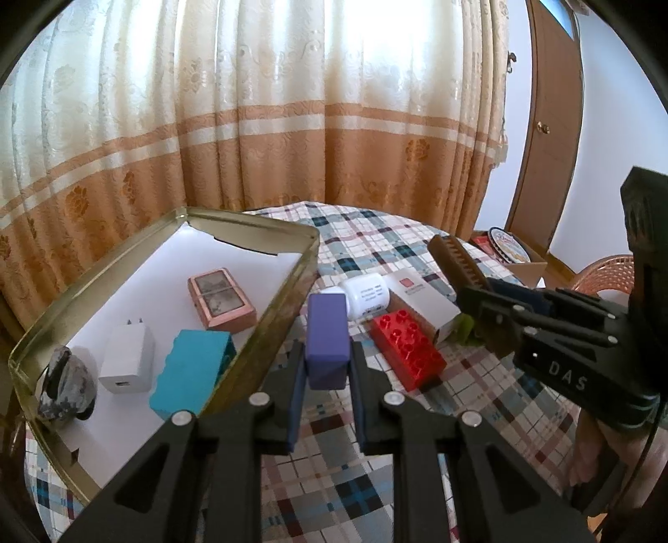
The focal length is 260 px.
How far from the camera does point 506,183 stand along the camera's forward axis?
37.26 inches

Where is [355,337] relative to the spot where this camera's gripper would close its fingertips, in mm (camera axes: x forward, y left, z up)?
(76, -24, -8)

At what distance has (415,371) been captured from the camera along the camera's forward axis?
0.161 meters

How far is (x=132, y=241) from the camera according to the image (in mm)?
221

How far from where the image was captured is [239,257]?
277mm

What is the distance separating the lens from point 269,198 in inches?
21.42

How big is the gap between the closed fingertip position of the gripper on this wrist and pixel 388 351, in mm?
74

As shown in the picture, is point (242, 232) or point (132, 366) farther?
point (242, 232)

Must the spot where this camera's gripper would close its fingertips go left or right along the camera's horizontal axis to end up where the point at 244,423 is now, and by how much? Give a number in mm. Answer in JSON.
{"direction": "left", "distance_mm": 24}

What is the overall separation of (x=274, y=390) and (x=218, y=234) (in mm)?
257

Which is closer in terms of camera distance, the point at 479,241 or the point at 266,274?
the point at 266,274

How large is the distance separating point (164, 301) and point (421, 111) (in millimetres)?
799

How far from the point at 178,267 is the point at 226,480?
25.6cm

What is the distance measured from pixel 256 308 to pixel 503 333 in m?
0.195

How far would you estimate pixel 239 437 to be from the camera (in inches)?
2.33

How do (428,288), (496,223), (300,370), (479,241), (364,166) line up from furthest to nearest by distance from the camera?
(496,223) > (479,241) > (364,166) > (428,288) > (300,370)

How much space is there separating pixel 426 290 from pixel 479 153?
702 millimetres

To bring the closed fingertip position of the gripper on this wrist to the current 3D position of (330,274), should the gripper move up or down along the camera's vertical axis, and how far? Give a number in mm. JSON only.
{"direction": "up", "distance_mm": 46}

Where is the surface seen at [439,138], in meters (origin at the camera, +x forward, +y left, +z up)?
(0.600, -0.327, 0.425)

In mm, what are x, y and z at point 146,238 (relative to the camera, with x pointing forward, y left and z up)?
(241, 211, 55)

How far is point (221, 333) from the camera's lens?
0.508 feet

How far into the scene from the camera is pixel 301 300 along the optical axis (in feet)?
0.741

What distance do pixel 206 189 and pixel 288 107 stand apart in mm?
253

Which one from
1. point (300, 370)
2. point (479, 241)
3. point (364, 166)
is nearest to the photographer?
point (300, 370)

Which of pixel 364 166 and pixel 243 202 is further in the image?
pixel 364 166

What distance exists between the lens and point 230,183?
0.501m

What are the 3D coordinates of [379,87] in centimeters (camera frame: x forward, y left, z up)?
(50.5, -13.8, 51.3)
